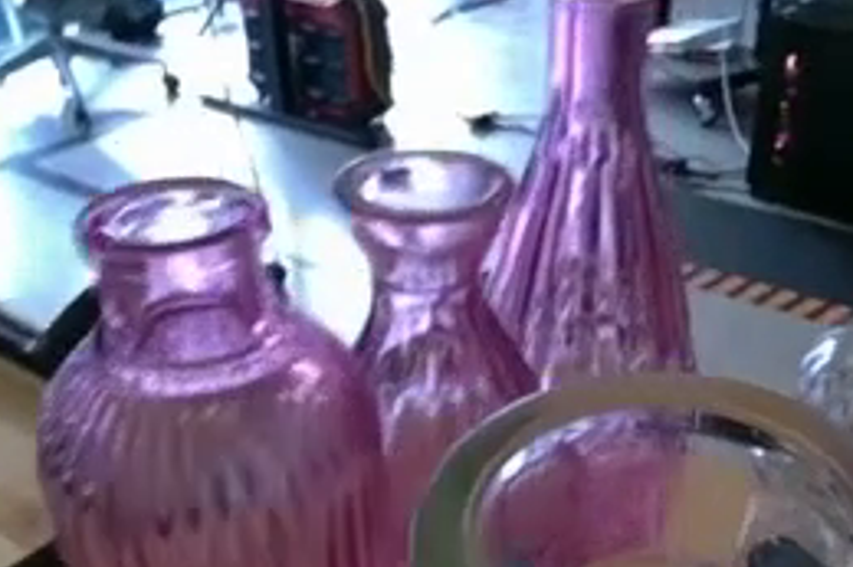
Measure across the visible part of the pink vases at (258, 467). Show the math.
Physical size ≈ 5.6 cm
Edges: (53, 517), (378, 439)
Size in pixels = √((378 − 53)² + (517 − 439)²) = 334 px
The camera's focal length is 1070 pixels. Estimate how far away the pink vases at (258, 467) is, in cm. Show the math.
Depth = focal length × physical size / size in pixels = 1070 × 5.6 / 334 = 17.9 cm
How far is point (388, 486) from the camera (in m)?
0.203
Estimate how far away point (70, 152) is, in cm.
316.4
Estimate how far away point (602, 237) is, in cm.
26.7
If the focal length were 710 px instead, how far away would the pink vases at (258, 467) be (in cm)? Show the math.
Depth = focal length × physical size / size in pixels = 710 × 5.6 / 334 = 11.9 cm
